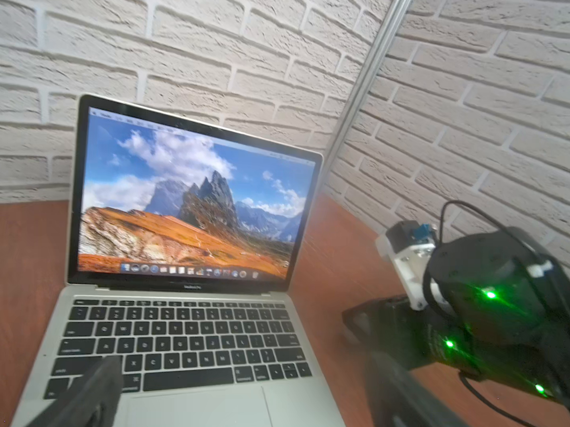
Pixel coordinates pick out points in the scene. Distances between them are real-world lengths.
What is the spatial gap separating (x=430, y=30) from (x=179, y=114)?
24.34 inches

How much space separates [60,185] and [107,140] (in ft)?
0.75

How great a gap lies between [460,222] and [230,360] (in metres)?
0.62

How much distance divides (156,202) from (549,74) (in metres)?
0.73

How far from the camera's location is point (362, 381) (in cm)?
36.3

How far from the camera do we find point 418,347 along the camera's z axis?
0.33 m

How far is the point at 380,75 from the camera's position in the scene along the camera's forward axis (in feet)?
2.54

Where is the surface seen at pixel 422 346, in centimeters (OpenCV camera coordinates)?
(14.7, 13.7, 32.3)

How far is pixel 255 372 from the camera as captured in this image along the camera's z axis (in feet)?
1.00

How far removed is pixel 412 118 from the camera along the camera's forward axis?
73.4cm

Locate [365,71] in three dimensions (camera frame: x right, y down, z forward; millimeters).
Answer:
(214, -368, 782)

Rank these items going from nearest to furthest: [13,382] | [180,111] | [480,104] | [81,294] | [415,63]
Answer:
[13,382]
[81,294]
[180,111]
[480,104]
[415,63]

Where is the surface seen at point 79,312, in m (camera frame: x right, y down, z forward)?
(-0.232, 0.104, 0.272)

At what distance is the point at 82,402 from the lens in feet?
0.20

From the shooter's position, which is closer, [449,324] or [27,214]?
[449,324]

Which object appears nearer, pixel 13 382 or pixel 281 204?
pixel 13 382

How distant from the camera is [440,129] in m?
0.70

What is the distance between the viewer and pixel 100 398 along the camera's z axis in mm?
70

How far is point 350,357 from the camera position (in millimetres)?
386

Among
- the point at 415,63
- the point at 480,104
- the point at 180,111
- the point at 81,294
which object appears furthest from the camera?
the point at 415,63

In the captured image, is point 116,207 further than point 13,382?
Yes

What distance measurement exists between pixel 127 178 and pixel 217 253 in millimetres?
147

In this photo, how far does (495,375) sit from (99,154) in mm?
429
